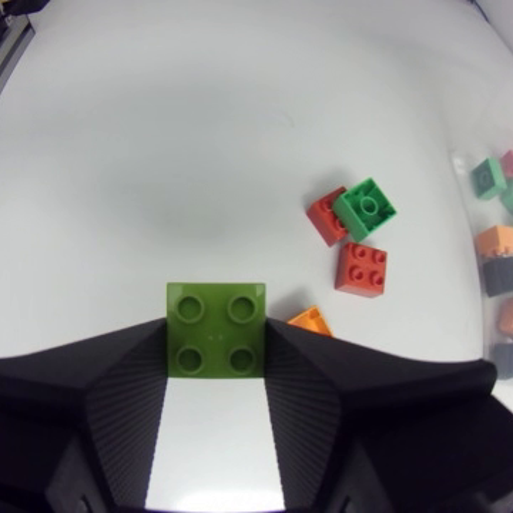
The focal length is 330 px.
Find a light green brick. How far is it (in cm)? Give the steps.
Position in the image: (215, 331)
Opposite edges: (215, 282), (215, 378)
Span in pixels = 378 − 282 = 96 px
Real span ≈ 3.1 cm
Distance from the camera = focal length × real span / span in pixels = 330 × 3.1 / 96 = 10.7 cm
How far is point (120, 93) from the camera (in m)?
0.278
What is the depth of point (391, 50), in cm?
32.2
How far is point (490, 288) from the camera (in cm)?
20.6
